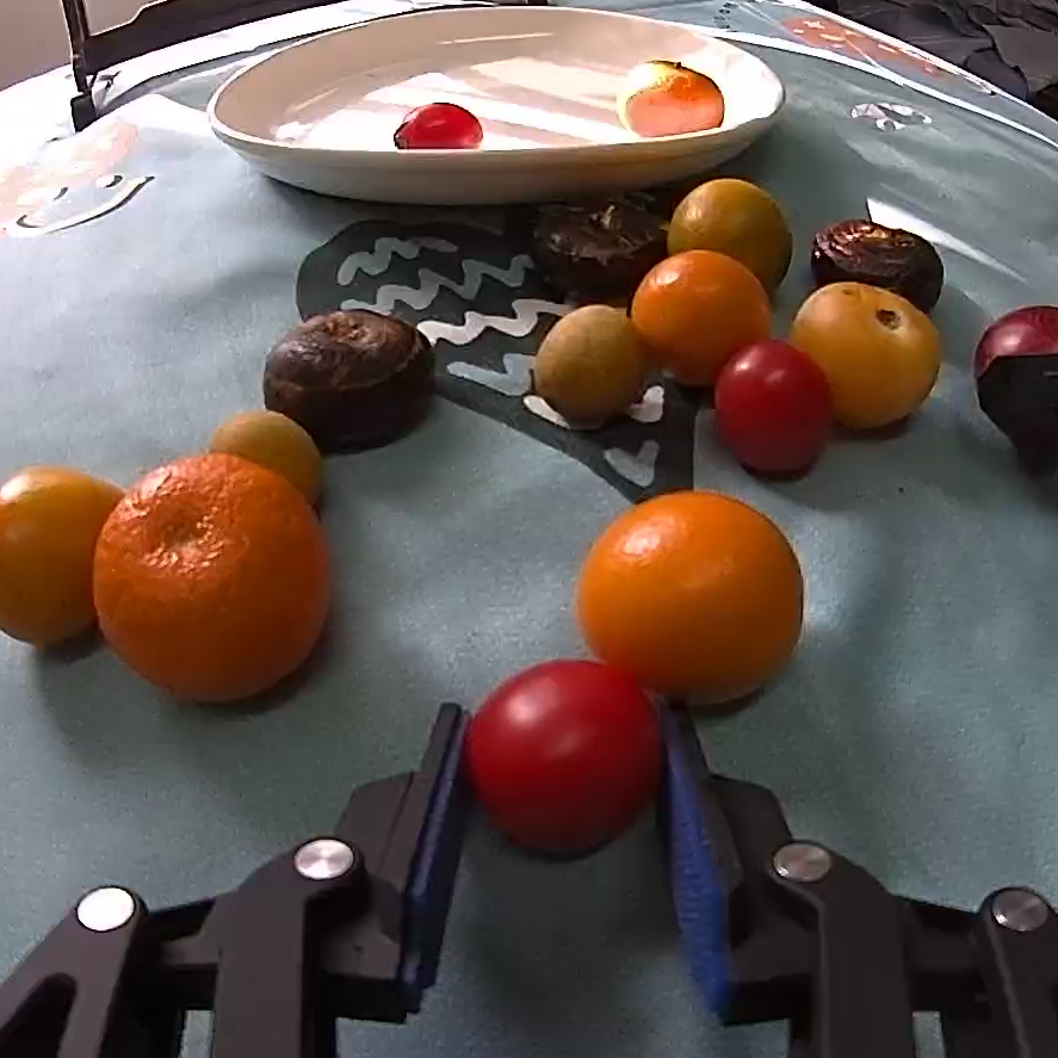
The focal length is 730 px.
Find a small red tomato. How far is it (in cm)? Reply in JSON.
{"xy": [563, 753], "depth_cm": 10.2}
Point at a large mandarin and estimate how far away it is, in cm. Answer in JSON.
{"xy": [211, 576], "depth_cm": 11.1}
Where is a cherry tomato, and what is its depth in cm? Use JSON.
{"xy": [438, 127], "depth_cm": 23.3}
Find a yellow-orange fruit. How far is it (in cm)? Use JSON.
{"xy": [36, 552], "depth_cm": 11.9}
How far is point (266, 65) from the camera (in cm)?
29.7
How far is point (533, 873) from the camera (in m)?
0.113
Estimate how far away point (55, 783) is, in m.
0.115
